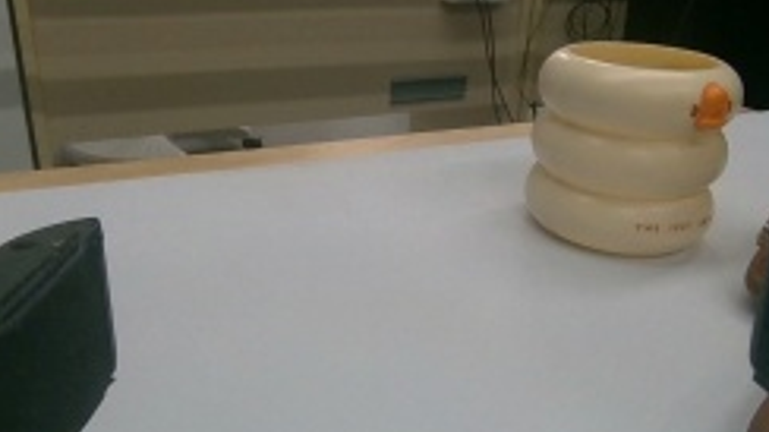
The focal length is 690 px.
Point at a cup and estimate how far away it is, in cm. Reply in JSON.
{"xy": [631, 146], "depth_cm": 34.3}
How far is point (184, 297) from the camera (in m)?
0.314
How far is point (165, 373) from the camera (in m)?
0.262
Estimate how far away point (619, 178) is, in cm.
34.7
